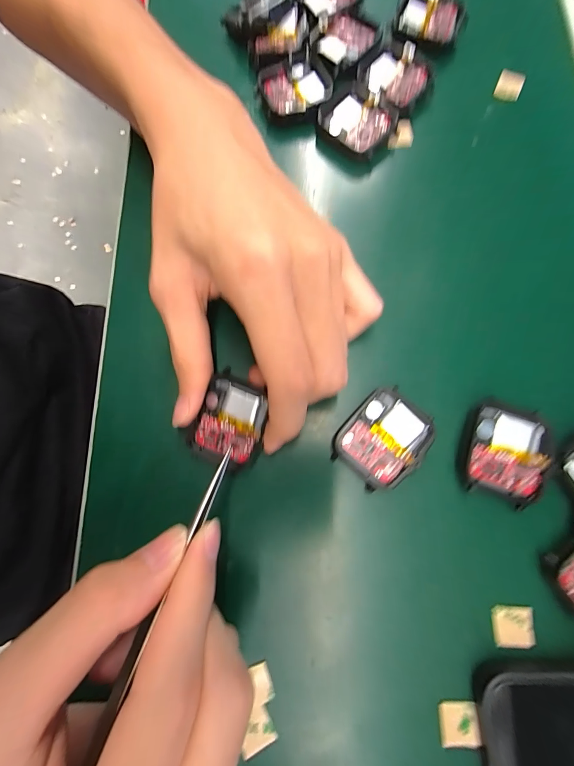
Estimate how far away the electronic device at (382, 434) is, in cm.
16.0
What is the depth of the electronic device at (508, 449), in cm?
15.6
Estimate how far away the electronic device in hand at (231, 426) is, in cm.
16.4
